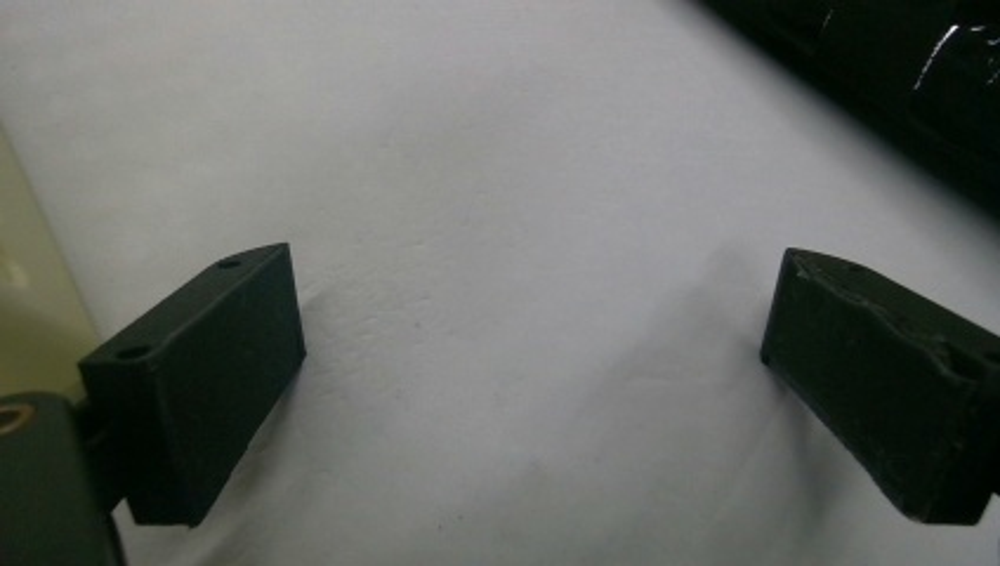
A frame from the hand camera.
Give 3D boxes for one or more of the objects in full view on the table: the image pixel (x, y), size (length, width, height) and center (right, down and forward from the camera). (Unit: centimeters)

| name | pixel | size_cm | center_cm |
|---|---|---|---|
| black glossy object | [182, 390] | [4.3, 1.3, 3.4] | [-4.3, 1.3, 7.8] |

